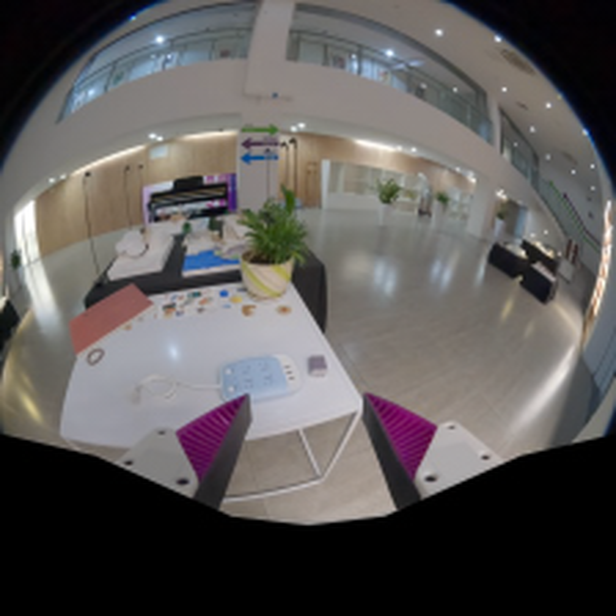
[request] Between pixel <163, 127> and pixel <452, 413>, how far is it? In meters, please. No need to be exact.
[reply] Estimated: 5.3 meters.
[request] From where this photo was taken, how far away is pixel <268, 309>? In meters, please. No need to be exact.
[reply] About 0.8 meters.
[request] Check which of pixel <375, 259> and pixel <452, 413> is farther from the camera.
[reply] Pixel <375, 259>, it's more distant.
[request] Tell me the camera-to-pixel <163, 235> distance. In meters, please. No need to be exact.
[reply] It's about 1.2 meters away.
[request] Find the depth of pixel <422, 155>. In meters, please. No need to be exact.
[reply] I'd estimate 4.9 meters.
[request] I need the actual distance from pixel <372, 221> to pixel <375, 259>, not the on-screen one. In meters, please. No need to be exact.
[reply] Around 2.6 meters.
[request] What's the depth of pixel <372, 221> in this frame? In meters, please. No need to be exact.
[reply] The depth is 5.6 meters.
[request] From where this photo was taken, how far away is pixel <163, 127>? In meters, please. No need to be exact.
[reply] Maybe 2.6 meters.
